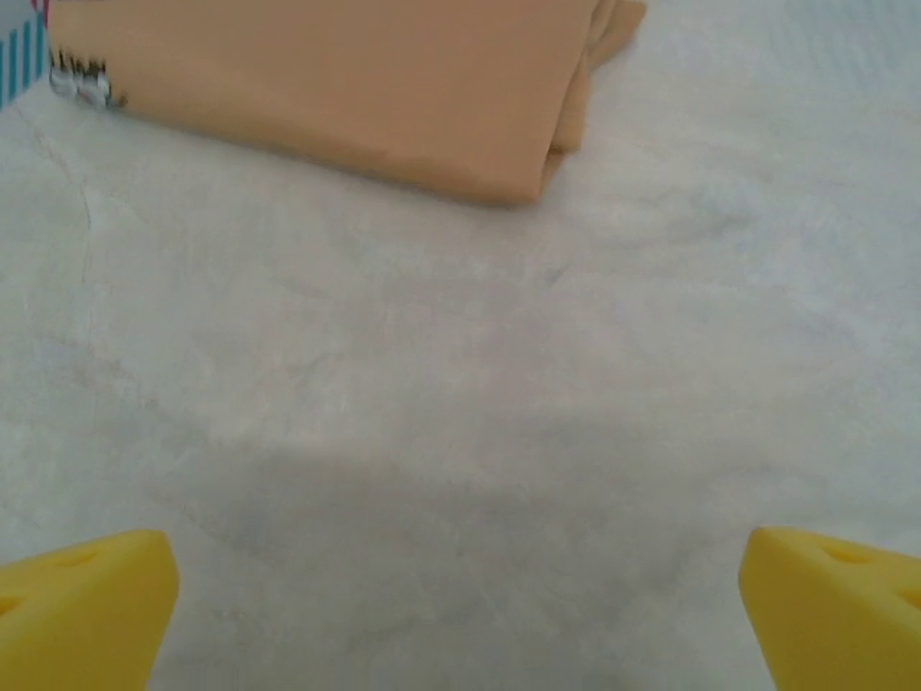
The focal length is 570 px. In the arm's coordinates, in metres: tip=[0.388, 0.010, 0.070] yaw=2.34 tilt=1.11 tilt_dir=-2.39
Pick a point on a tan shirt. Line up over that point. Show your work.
Tan shirt: at (346, 87)
Going straight down, the gripper lands at: (448, 627)
Error right in the picture ≈ -0.041 m
Error up in the picture ≈ 0.187 m
Picture right, in the arm's axes = (cos(yaw), sin(yaw)) = (cos(2.34), sin(2.34)) = (-0.696, 0.718)
Picture up, in the arm's axes = (-sin(yaw), cos(yaw)) = (-0.718, -0.696)
Move = error right * picture right + error up * picture up = -0.041 * (-0.696, 0.718) + 0.187 * (-0.718, -0.696) = (-0.106, -0.160) m
New position = tip + move = (0.388, 0.010) + (-0.106, -0.160) = (0.282, -0.150) m
Distance to move = sqrt((-0.106)^2 + (-0.160)^2) = 0.192 m
Lined up already (within 0.02 m)? 0.192 >= 0.02, so no
